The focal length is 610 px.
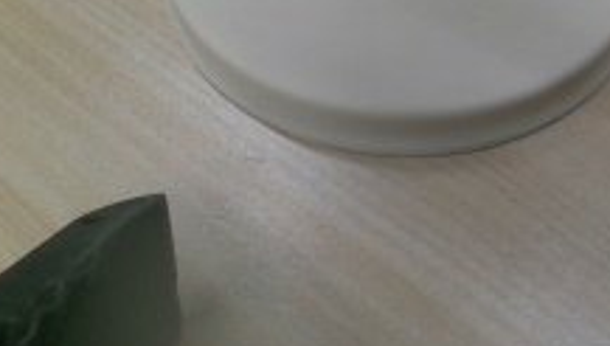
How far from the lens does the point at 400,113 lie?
0.106 metres

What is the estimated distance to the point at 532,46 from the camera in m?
0.106

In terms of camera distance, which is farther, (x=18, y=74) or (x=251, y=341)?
(x=18, y=74)

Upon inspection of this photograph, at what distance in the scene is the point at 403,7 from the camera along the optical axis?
0.375ft

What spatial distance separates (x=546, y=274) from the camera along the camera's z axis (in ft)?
0.316

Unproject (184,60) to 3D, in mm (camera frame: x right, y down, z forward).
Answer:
(-23, -22, 128)

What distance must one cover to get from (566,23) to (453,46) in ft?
0.071

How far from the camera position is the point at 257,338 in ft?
0.324

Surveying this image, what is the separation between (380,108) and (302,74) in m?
0.016

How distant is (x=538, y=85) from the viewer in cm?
10.3

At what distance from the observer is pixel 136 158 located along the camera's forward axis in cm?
11.8

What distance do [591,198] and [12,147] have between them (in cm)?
10.6

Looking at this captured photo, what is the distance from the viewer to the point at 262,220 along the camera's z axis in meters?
0.109

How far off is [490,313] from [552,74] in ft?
0.143

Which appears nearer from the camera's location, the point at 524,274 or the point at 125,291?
the point at 125,291

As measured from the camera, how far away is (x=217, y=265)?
0.347 ft

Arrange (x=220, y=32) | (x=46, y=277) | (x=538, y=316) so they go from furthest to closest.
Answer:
1. (x=220, y=32)
2. (x=538, y=316)
3. (x=46, y=277)

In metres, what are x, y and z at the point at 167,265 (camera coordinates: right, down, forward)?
(-0.018, 0.012, 0.086)

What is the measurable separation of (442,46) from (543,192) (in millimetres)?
32

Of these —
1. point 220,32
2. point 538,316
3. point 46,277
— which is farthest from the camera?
point 220,32

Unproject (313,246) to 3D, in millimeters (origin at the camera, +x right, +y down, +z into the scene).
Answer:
(2, 12, 105)

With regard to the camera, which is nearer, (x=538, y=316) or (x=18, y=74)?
(x=538, y=316)
